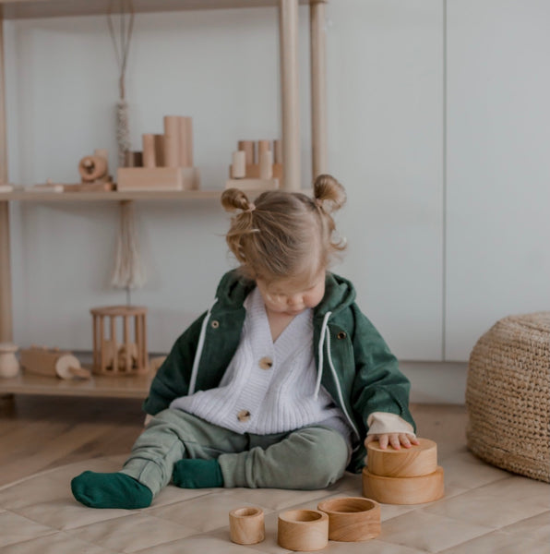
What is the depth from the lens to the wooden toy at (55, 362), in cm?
200.2
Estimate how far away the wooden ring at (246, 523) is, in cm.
115.4
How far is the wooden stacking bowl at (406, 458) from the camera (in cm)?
132.4
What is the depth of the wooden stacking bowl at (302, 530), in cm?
113.2
